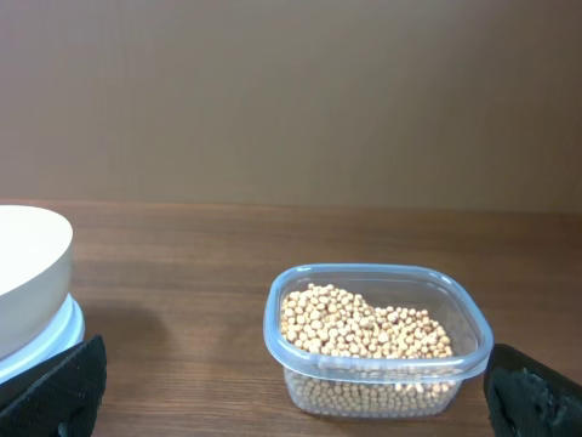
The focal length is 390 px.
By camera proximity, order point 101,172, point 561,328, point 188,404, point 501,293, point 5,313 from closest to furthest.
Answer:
1. point 5,313
2. point 188,404
3. point 561,328
4. point 501,293
5. point 101,172

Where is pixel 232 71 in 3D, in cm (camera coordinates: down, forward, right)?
(-20.6, 55.1, -8.2)

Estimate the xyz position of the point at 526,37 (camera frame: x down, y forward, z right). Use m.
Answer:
(-0.249, 0.530, 0.325)

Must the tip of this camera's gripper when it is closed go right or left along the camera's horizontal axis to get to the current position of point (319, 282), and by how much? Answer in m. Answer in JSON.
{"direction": "right", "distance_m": 0.024}

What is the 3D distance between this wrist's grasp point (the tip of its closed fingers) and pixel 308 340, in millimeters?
187

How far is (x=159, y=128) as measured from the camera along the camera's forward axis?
585 mm

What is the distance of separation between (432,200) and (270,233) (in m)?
0.28

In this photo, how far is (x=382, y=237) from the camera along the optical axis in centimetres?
55.1

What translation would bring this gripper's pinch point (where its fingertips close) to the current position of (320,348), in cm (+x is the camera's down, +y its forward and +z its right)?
(5.4, 17.3, 1.9)

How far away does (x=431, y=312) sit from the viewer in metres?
0.34

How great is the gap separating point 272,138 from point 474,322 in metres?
0.40

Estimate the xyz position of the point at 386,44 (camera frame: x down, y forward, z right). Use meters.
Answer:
(-0.239, 0.535, 0.131)

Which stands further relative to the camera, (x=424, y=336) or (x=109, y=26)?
(x=109, y=26)

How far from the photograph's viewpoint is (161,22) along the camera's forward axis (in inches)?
20.60

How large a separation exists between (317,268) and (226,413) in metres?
0.13

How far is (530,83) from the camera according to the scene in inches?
21.90

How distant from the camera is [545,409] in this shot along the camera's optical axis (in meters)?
0.07

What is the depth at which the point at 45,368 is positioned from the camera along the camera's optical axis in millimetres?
75

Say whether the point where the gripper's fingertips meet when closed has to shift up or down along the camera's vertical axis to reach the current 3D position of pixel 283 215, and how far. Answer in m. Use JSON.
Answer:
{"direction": "up", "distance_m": 0.039}

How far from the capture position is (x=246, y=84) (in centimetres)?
55.8

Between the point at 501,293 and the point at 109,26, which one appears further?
the point at 109,26

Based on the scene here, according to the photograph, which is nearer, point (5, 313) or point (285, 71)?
point (5, 313)

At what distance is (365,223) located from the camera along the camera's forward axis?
58.5 cm

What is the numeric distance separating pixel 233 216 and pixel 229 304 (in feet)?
0.68

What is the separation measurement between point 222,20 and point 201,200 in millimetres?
268

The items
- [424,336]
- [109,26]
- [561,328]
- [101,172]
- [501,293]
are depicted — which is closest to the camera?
[424,336]

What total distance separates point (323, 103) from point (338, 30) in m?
0.10
